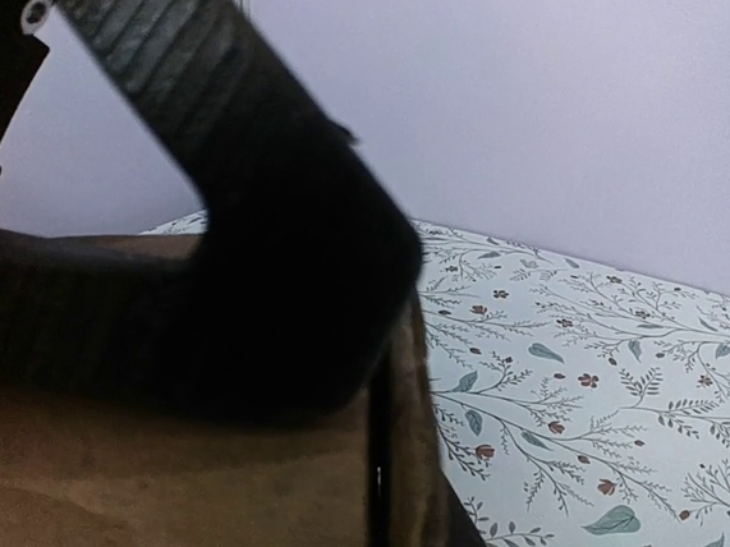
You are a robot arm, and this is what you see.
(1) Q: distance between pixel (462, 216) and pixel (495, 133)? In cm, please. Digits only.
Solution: 12.3
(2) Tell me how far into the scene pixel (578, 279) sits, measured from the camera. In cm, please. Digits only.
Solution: 43.6
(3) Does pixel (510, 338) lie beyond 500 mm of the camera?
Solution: No
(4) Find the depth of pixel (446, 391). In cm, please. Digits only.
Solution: 29.2
